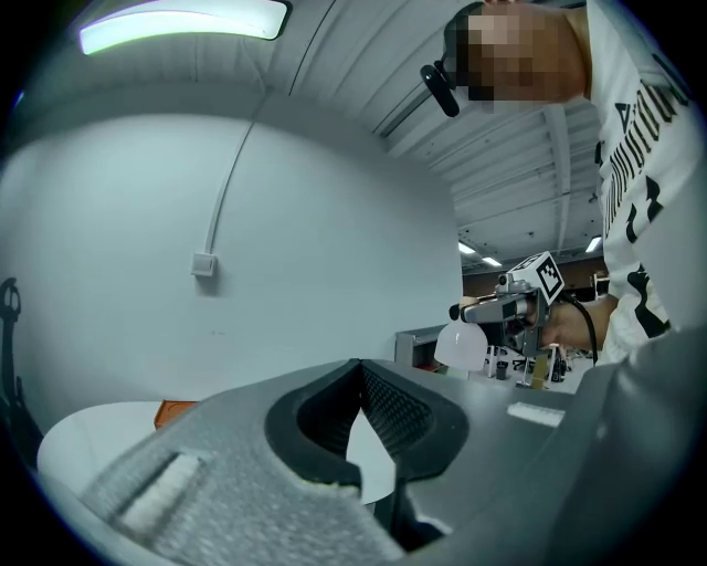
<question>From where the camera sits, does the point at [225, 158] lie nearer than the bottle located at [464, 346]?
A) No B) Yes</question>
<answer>A)</answer>
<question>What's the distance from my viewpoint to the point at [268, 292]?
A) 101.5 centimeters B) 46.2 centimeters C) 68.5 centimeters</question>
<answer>C)</answer>
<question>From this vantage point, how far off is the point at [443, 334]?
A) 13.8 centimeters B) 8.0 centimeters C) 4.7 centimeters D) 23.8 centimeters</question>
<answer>D)</answer>
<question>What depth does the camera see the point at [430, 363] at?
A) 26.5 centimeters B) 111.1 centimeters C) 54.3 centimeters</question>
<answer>B)</answer>
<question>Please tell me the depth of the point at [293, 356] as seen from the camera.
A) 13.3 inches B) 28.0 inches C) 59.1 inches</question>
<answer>B)</answer>
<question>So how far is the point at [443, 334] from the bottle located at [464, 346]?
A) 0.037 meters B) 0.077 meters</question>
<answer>A)</answer>
